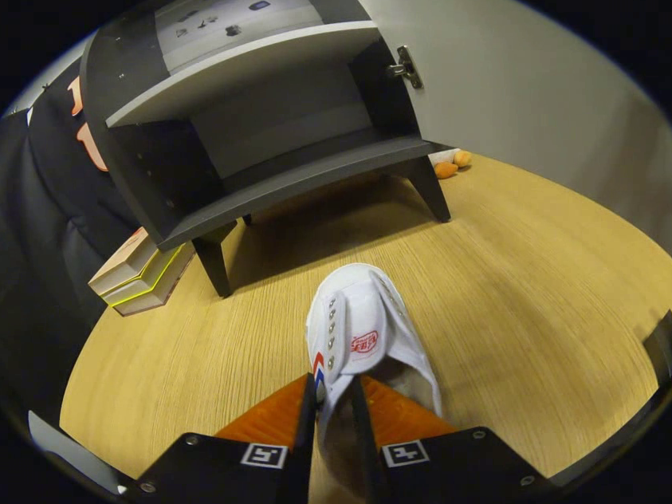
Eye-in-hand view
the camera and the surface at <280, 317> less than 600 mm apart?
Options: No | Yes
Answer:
Yes
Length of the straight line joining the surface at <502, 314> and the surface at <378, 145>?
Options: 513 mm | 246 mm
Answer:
246 mm
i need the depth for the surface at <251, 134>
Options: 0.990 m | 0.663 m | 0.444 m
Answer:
0.444 m
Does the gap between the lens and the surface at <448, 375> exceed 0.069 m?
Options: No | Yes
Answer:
Yes
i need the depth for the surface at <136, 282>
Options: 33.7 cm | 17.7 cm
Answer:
33.7 cm
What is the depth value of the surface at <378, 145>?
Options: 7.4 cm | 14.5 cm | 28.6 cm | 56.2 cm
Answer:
28.6 cm
